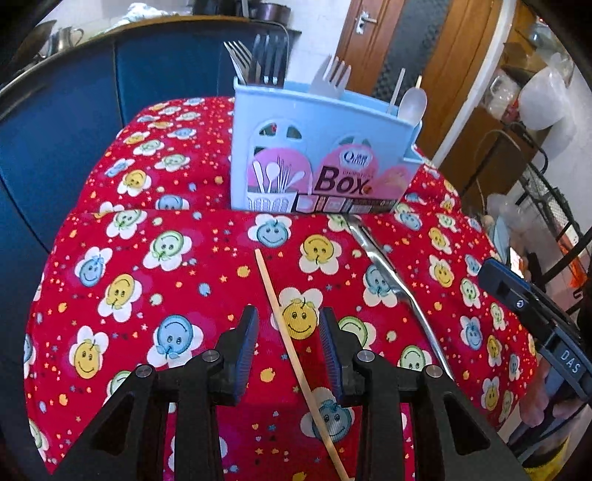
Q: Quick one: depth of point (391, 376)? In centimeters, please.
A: roughly 6.5 cm
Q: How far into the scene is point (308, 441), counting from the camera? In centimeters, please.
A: roughly 10.2 cm
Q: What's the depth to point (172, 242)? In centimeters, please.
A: roughly 16.5 cm
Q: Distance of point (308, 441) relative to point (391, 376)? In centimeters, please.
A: roughly 8.4 cm
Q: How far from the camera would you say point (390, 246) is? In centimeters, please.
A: roughly 20.3 cm
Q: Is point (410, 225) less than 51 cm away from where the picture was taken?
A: yes
